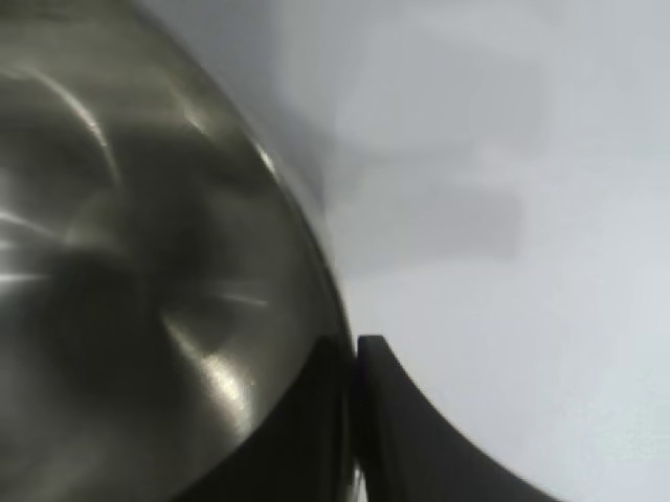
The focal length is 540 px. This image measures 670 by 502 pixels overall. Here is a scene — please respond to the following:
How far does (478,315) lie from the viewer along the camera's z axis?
20.4cm

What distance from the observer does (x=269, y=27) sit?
19.8 centimetres

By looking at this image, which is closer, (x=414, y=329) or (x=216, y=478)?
(x=216, y=478)

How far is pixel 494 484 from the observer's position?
0.07 m

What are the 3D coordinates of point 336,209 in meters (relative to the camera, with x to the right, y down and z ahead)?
(-0.001, -0.011, 0.206)

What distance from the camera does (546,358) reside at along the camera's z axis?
0.20 m

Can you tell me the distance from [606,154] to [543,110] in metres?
0.03

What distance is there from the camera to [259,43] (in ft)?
0.66

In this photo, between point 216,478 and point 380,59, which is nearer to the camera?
point 216,478

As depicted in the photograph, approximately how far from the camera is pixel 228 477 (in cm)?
6.8

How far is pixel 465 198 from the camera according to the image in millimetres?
197

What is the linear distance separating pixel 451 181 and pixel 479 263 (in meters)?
0.03

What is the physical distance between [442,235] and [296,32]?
9.2 cm

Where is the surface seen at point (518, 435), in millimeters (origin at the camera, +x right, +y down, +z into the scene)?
(70, 76, 210)

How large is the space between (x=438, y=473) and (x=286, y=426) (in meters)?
0.03

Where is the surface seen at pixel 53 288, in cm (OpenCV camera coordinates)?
(-8.6, 1.5, 16.4)

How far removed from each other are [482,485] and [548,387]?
0.507ft

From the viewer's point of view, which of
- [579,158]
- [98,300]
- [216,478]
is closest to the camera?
[216,478]

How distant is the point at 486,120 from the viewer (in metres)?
0.19

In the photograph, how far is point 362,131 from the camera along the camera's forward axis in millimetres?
199

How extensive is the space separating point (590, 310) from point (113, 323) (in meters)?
0.16

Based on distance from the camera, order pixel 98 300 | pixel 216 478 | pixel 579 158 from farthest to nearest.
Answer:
pixel 579 158 > pixel 98 300 > pixel 216 478

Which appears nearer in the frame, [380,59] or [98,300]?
[98,300]
